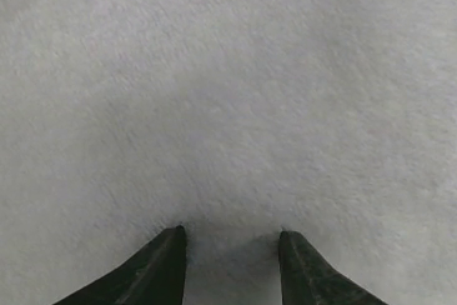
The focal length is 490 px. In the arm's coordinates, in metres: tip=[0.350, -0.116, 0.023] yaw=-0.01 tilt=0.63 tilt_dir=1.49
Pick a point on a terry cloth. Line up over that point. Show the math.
Terry cloth: pixel (347, 66)
Going straight down, the gripper lands at: (231, 234)
Offset right in the picture ≈ 0.034 m
Offset up in the picture ≈ 0.050 m
Picture right, in the arm's axes = (cos(yaw), sin(yaw)) = (cos(-0.01), sin(-0.01)) = (1.000, -0.010)
Picture up, in the arm's axes = (-sin(yaw), cos(yaw)) = (0.010, 1.000)
Move = offset right × picture right + offset up × picture up = 0.034 × (1.000, -0.010) + 0.050 × (0.010, 1.000) = (0.035, 0.050) m
New position = tip + move = (0.350, -0.116) + (0.035, 0.050) = (0.385, -0.066) m
Length of the move = √(0.035² + 0.050²) = 0.061 m
Lined up before the move (within 0.02 m)? 0.061 ≥ 0.02, so no
